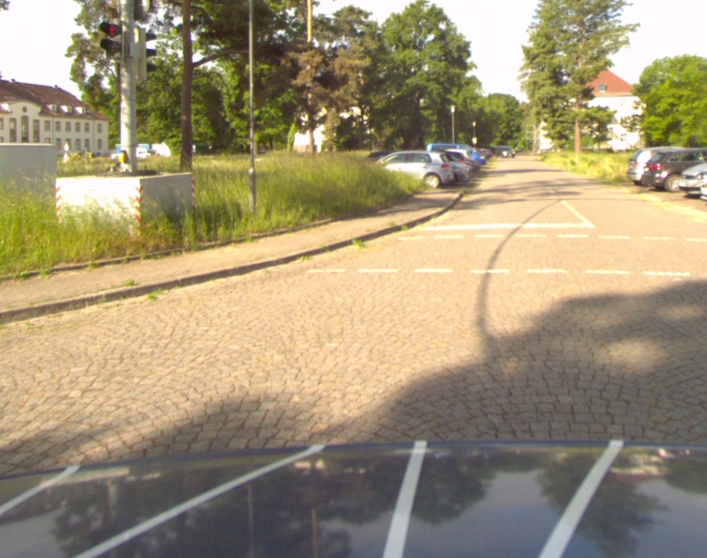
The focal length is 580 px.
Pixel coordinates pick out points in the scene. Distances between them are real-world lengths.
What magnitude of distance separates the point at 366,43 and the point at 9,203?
212 ft

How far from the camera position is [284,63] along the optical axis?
2063cm

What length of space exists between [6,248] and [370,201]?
7.84 metres

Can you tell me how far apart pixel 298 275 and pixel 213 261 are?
147 cm

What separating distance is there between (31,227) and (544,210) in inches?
428

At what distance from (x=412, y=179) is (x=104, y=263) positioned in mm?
11664

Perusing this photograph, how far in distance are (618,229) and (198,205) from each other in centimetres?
808

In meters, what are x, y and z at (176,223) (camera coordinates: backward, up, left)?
(-9.39, 0.91, 2.68)

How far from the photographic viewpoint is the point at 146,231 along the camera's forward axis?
8741mm

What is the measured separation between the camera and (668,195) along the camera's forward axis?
17.8 meters

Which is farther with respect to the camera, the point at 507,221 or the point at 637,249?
the point at 507,221

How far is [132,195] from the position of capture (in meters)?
8.65

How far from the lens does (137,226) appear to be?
8.68 metres

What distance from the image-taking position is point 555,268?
7.67 meters

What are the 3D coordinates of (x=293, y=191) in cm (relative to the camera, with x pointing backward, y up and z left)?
(-1227, 185, 120)

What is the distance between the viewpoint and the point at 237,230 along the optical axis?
10.2 metres

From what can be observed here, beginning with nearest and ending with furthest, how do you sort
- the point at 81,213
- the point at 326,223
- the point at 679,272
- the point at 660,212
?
the point at 679,272
the point at 81,213
the point at 326,223
the point at 660,212

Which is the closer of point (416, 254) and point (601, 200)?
point (416, 254)

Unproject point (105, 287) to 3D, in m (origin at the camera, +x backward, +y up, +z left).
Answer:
(-7.66, -0.03, 2.96)

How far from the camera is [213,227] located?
390 inches

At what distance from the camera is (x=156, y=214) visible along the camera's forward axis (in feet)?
29.5

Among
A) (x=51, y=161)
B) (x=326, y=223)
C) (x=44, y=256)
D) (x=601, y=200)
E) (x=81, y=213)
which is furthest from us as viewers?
(x=601, y=200)
